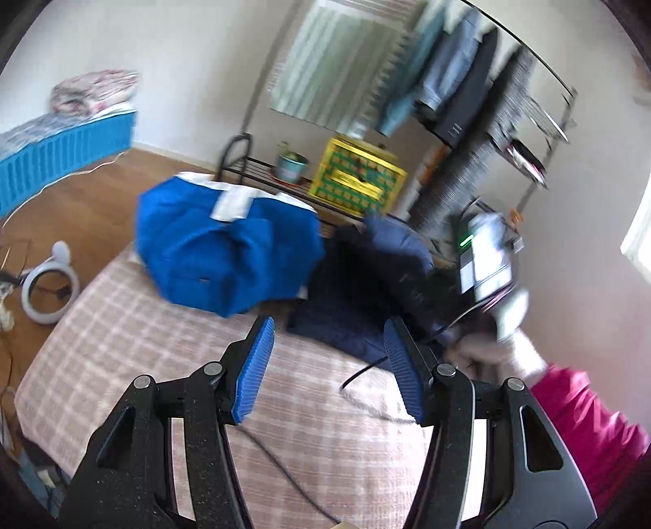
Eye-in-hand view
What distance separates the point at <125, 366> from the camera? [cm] 23.4
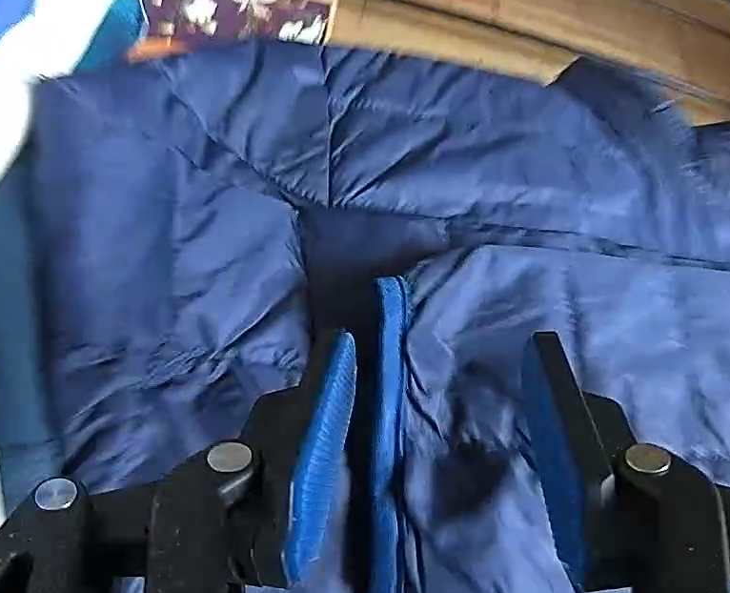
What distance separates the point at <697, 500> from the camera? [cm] 6.4
